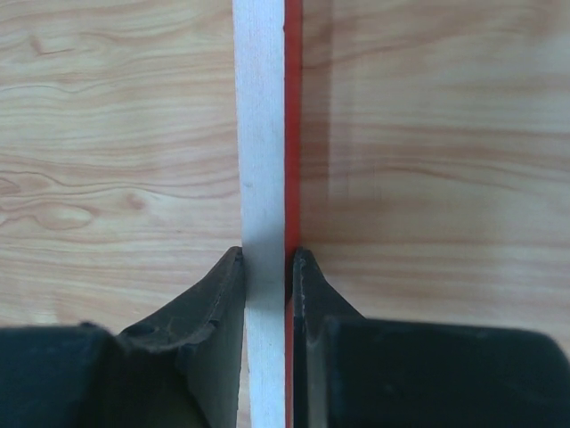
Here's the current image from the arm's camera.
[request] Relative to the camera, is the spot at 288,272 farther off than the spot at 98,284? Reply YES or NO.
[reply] NO.
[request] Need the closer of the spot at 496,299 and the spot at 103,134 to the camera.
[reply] spot at 496,299
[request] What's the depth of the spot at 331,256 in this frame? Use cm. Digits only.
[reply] 14.7
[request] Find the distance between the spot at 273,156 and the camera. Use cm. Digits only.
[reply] 12.0
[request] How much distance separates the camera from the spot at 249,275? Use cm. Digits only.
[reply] 13.4
